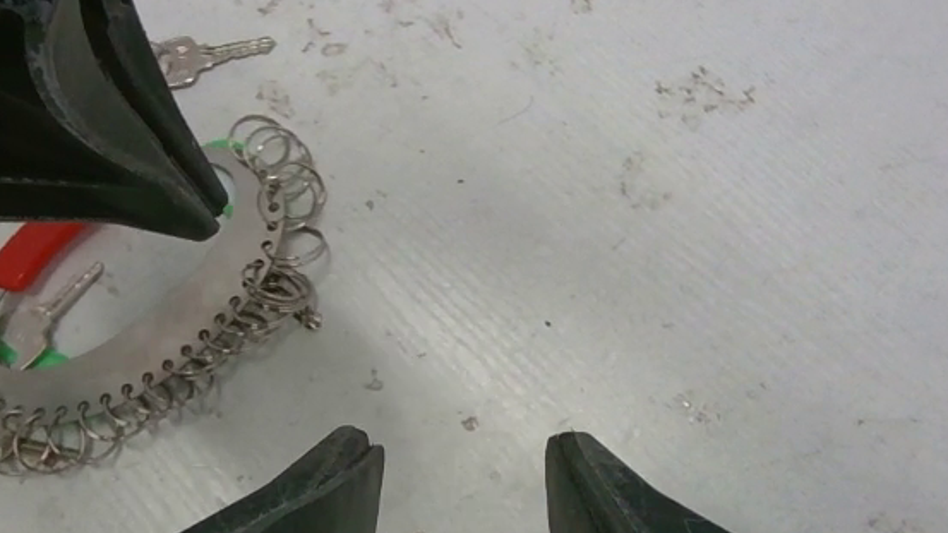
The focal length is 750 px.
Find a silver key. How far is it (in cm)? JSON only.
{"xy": [33, 317], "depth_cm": 28.2}
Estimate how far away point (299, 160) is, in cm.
29.5
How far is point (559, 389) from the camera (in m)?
0.259
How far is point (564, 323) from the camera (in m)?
0.266
